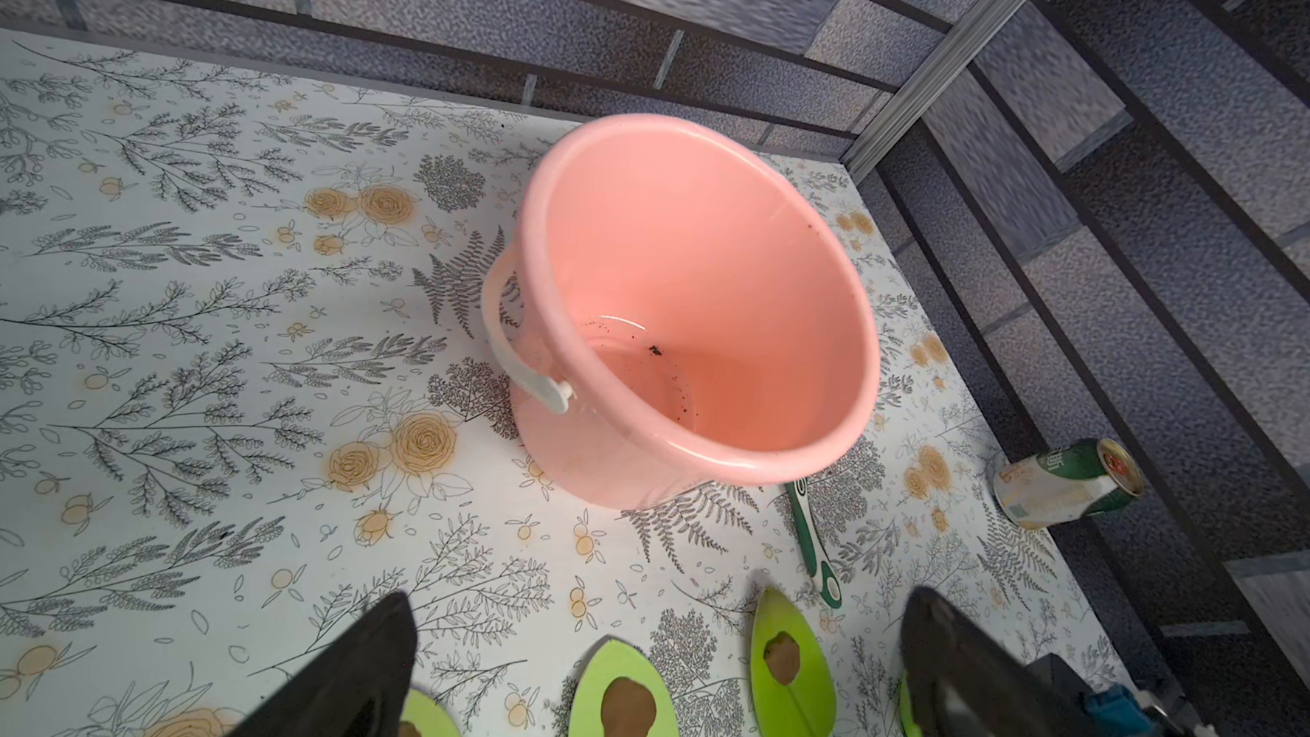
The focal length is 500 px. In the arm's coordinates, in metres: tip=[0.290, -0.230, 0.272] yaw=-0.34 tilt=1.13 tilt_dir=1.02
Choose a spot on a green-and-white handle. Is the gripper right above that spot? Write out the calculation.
Green-and-white handle: pixel (815, 558)
Going straight down, the gripper lands at: (466, 674)
Offset right in the picture ~ 0.259 m
Offset up in the picture ~ 0.080 m
Picture right, in the arm's axes = (cos(yaw), sin(yaw)) = (cos(-0.34), sin(-0.34)) = (0.943, -0.333)
Picture up, in the arm's axes = (-sin(yaw), cos(yaw)) = (0.333, 0.943)
Move = offset right * picture right + offset up * picture up = 0.259 * (0.943, -0.333) + 0.080 * (0.333, 0.943) = (0.271, -0.011) m
Target = tip + move = (0.290, -0.230) + (0.271, -0.011) = (0.561, -0.241) m
Length of the move = sqrt(0.271**2 + (-0.011)**2) = 0.271 m
Lined up (within 0.02 m)? 0.271 >= 0.02, so no
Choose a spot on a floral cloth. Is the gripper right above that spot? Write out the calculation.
Floral cloth: pixel (229, 440)
Going straight down, the gripper lands at: (466, 674)
Offset right in the picture ~ -0.157 m
Offset up in the picture ~ 0.105 m
Picture right, in the arm's axes = (cos(yaw), sin(yaw)) = (cos(-0.34), sin(-0.34)) = (0.943, -0.333)
Picture up, in the arm's axes = (-sin(yaw), cos(yaw)) = (0.333, 0.943)
Move = offset right * picture right + offset up * picture up = -0.157 * (0.943, -0.333) + 0.105 * (0.333, 0.943) = (-0.113, 0.151) m
Target = tip + move = (0.290, -0.230) + (-0.113, 0.151) = (0.177, -0.079) m
Length of the move = sqrt((-0.113)**2 + 0.151**2) = 0.189 m
Lined up (within 0.02 m)? 0.189 >= 0.02, so no
